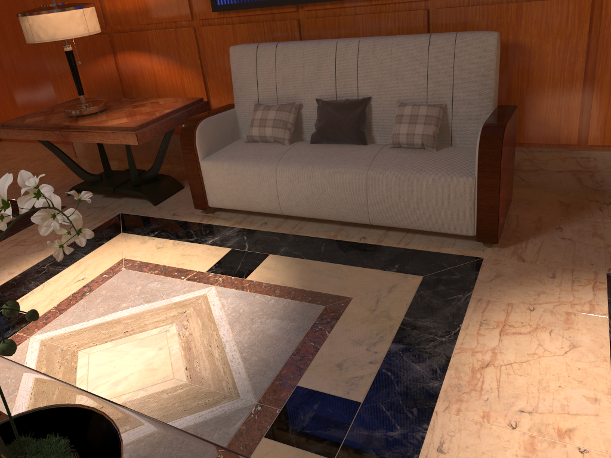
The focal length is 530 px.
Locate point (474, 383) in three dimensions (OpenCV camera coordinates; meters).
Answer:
(0.57, 0.59, 1.78)

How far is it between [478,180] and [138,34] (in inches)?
106

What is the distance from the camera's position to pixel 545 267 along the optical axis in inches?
92.5

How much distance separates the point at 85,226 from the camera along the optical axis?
3.34 metres

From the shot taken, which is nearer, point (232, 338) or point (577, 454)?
point (577, 454)

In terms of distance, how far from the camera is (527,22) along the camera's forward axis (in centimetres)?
272

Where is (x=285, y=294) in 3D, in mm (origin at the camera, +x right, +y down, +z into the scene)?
(-90, 393, 2388)

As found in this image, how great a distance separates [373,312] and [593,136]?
1610 mm

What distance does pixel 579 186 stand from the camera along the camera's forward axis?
9.82ft

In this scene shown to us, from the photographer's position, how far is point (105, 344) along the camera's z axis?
7.24 ft

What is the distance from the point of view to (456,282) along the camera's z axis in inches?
91.5

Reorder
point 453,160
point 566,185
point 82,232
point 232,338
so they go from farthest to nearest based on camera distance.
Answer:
point 566,185 > point 453,160 > point 232,338 > point 82,232

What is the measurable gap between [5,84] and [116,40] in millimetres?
2072

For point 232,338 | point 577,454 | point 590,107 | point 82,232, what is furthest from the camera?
point 590,107

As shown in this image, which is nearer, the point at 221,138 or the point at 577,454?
the point at 577,454

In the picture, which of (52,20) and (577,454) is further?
(52,20)

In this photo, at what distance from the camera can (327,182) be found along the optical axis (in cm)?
277

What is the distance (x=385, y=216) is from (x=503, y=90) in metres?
0.99

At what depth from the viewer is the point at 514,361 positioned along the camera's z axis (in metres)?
1.85

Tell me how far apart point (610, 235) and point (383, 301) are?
1187 mm

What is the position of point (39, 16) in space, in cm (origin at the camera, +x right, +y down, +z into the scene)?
(-156, -112, 310)

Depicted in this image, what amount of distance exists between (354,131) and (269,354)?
1.38 metres

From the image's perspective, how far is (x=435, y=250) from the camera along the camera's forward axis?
259 cm
